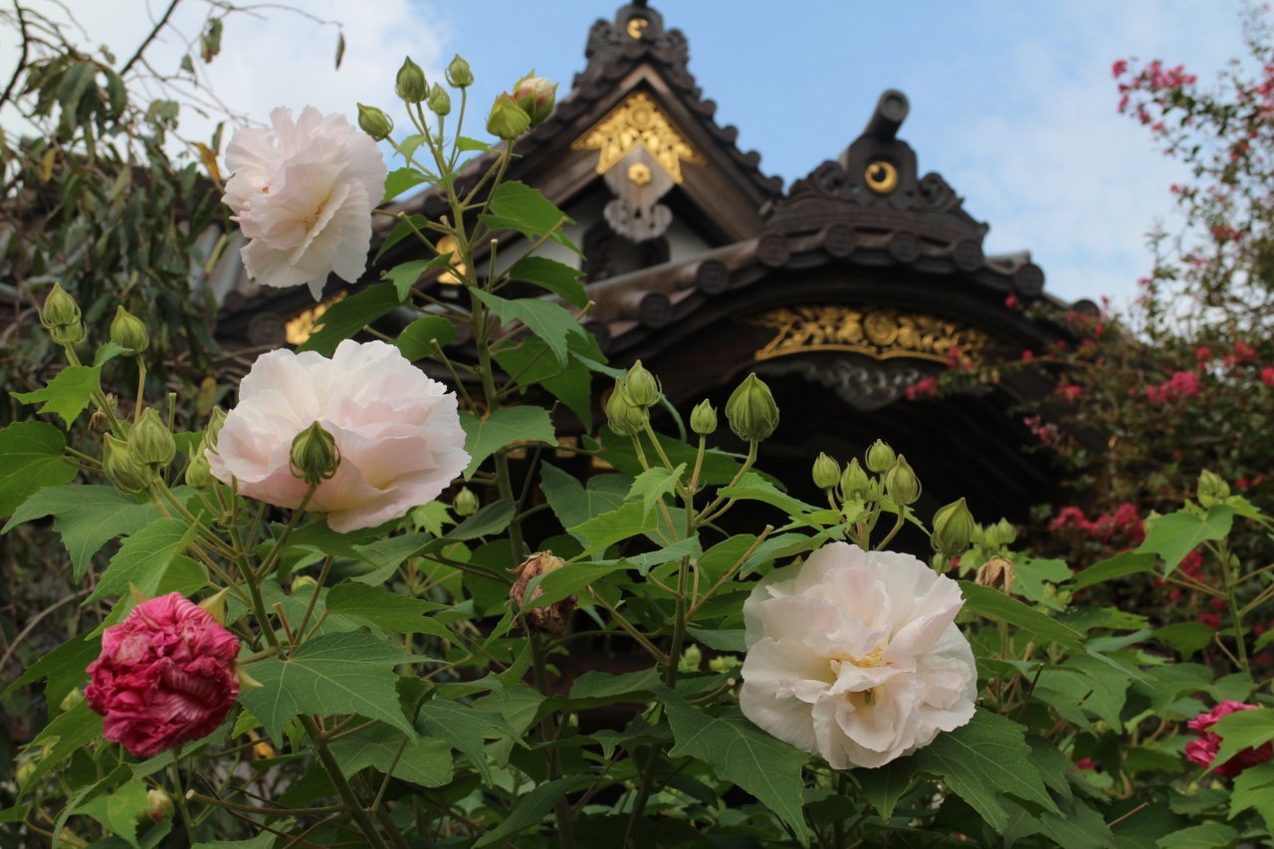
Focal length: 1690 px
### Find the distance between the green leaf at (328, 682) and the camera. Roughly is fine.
36 in.

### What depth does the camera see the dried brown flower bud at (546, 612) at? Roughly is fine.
40 in.

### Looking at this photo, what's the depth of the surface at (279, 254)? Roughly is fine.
45 in.

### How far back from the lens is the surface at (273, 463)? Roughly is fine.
36 in.

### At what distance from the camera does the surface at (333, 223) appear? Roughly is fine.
44 in.

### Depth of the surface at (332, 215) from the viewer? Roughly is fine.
44 in.

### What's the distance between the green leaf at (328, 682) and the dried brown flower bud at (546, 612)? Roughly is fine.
6 in.

